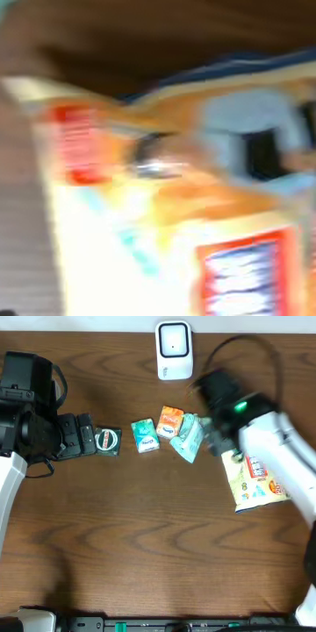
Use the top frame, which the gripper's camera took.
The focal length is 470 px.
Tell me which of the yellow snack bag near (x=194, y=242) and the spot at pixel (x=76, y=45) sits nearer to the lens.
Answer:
The yellow snack bag near (x=194, y=242) sits closer.
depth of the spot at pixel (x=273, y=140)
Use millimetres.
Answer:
164mm.
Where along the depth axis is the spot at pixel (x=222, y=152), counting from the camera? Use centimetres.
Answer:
The depth is 16.0cm.
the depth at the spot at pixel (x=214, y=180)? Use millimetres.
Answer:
Close to 159mm.
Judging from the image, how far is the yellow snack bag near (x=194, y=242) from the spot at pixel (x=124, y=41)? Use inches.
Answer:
Around 3.6in.
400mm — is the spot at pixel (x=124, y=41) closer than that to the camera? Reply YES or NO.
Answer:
YES
